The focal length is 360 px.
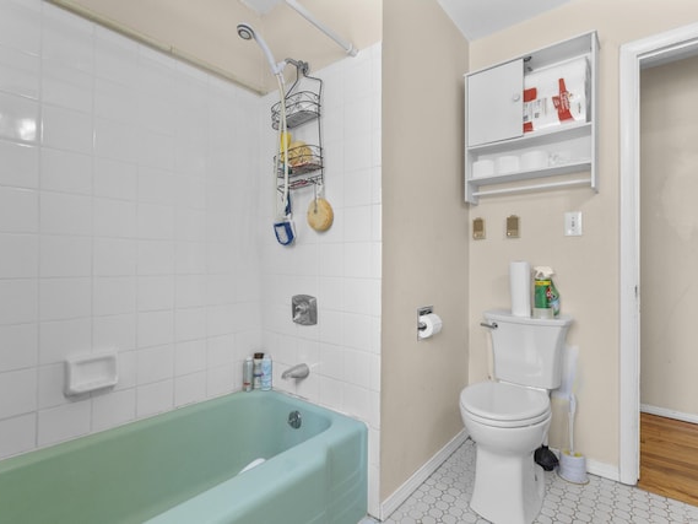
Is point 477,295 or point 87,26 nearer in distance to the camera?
point 87,26

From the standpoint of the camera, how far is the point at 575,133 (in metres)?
1.73

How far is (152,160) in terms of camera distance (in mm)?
1495

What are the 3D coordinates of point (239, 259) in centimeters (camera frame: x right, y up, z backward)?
(-55, 1, -183)

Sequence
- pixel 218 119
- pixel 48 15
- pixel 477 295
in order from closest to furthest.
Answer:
pixel 48 15, pixel 218 119, pixel 477 295

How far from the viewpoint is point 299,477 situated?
114cm

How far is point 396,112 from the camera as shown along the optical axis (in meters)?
1.55

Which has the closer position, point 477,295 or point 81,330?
point 81,330

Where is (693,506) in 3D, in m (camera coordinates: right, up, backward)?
(1.42, -1.00, -1.47)

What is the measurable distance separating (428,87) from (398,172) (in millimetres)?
543

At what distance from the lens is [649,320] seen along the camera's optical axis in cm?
239

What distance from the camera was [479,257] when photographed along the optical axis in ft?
6.89

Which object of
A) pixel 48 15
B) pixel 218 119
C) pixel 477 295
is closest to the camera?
pixel 48 15

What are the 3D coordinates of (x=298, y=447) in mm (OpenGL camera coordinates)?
(-175, -648, -1270)

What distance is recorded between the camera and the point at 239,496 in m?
1.01

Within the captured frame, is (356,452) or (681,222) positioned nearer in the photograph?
(356,452)

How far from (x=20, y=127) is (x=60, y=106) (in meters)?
0.14

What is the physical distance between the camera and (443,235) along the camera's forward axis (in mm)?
1878

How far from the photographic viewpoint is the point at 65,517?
3.97 feet

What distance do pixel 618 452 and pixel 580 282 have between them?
2.61 ft

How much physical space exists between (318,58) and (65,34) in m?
0.94

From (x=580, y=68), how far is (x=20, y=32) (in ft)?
7.36

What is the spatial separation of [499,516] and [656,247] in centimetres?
207
